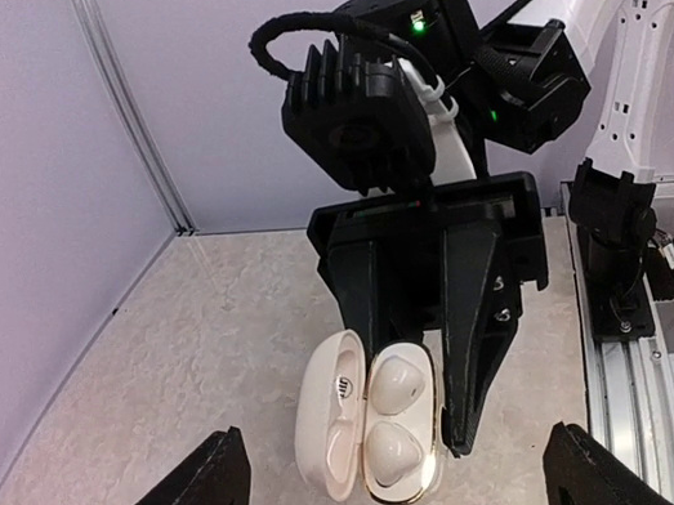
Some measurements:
Grasp planning: width of the earbud near x=397, y=385? Roughly is fine.
approx. 2 centimetres
